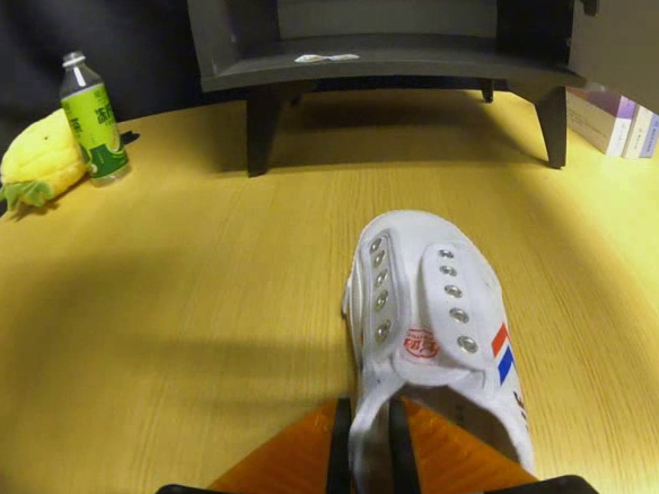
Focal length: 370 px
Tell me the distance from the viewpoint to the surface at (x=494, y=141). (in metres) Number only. 0.389
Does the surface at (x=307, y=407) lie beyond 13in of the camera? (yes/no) No.
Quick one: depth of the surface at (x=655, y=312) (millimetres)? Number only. 187
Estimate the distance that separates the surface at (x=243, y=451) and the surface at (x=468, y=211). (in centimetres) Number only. 26.2
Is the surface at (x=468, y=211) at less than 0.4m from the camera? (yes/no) Yes.
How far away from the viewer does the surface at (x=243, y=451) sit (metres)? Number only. 0.165
